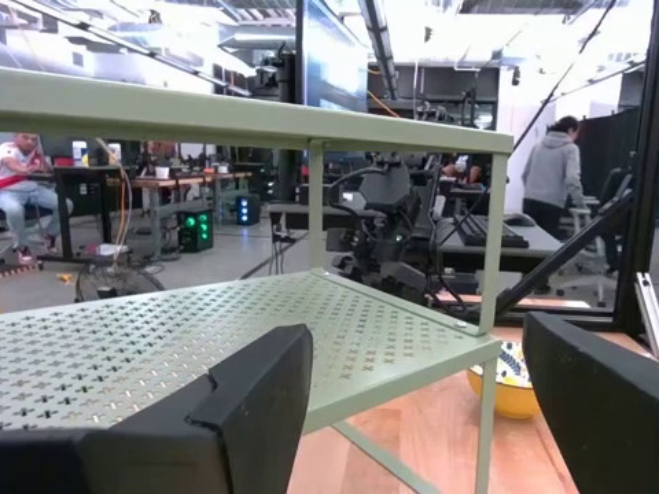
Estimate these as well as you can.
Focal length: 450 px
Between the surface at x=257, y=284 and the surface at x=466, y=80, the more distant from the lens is the surface at x=466, y=80.
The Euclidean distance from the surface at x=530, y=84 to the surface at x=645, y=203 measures 152 inches.
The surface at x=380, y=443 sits 16 inches from the camera.
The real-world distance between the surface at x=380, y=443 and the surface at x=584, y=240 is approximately 19 inches.
